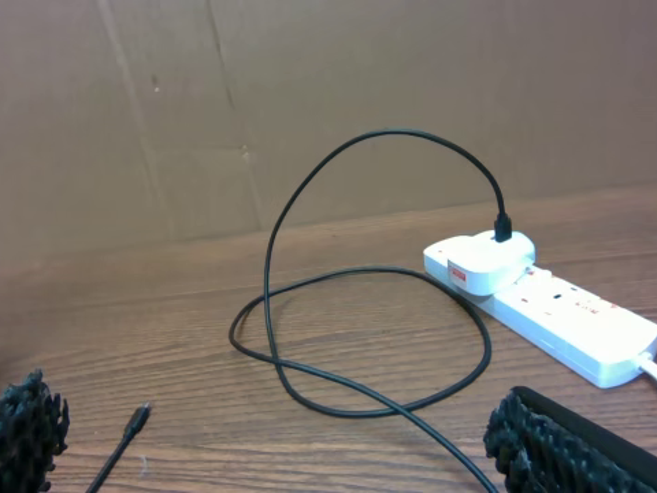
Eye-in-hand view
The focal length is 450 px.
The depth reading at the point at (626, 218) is 52.1 cm.
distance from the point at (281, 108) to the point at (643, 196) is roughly 45.5 cm
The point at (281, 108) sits 58.3 cm from the camera.
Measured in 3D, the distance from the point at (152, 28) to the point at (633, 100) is 59.5 cm.
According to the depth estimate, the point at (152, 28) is 54.9 cm from the camera.
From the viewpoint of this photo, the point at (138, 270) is 59.9 cm away.
